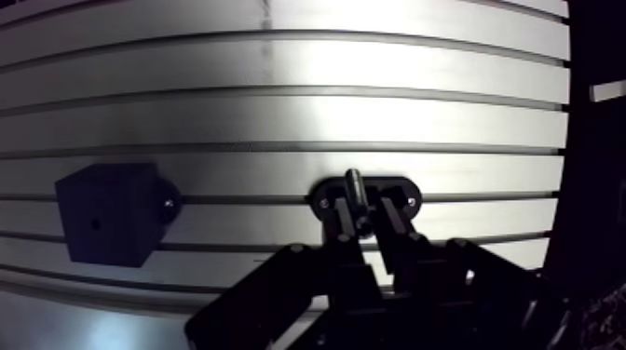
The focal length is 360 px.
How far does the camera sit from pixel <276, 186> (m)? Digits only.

0.326

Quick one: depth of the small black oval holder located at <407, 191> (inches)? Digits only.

12.4

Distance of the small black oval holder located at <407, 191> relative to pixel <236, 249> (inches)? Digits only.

6.9

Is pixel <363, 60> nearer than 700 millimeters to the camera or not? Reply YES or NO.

YES.

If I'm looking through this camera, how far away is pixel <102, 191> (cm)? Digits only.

25.3

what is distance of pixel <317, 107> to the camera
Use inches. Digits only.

12.1

